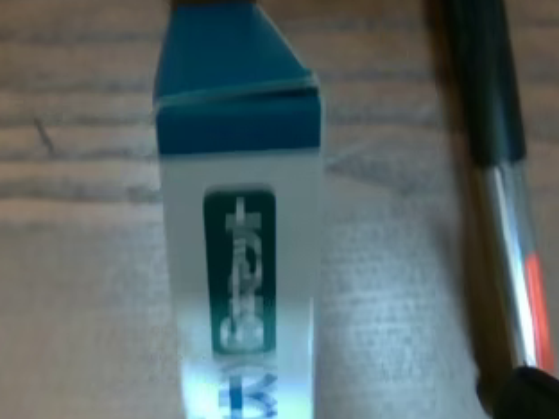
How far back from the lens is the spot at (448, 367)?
approx. 197 millimeters
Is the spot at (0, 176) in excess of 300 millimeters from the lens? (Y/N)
N
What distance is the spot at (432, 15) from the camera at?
approx. 144 millimeters
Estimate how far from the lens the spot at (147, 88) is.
approx. 144 millimeters
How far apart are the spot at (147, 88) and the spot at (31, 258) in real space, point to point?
approx. 62 millimeters
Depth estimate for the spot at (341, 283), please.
approx. 177 millimeters
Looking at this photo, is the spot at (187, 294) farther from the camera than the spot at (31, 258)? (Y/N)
N
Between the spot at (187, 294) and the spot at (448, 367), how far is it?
approx. 140 millimeters
